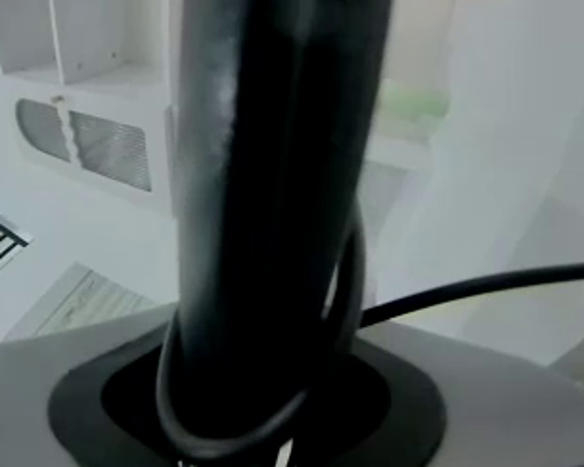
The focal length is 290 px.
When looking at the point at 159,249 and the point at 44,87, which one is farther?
the point at 159,249

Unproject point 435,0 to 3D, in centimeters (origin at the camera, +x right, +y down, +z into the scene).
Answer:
(30.4, -43.8, 43.6)

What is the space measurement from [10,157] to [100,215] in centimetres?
71.3

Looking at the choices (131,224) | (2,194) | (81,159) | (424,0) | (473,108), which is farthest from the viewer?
(2,194)

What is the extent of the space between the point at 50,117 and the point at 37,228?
1.546m

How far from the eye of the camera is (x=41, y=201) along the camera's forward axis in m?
1.324

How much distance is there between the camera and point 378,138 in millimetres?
515

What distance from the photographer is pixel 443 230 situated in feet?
1.331

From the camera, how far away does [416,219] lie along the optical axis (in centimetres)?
50.7

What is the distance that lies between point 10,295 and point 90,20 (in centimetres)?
188.3

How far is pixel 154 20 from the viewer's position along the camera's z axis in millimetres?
564

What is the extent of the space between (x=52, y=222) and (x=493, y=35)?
2.095 meters

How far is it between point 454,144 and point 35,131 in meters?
1.034

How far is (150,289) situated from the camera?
5.179 feet

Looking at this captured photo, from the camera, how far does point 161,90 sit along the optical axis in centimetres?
53.1

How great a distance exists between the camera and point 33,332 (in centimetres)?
150.2

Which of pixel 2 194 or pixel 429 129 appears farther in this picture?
pixel 2 194

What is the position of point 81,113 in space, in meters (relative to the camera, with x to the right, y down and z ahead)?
(-0.491, -0.259, 0.532)

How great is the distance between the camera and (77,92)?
49.2 centimetres

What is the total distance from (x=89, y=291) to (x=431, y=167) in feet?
9.105

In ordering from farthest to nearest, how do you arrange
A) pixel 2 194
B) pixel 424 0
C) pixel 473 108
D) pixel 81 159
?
pixel 2 194, pixel 81 159, pixel 424 0, pixel 473 108

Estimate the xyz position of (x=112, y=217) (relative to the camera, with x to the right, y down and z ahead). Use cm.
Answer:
(-81.1, -4.4, 118.1)

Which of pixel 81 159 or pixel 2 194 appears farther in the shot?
pixel 2 194
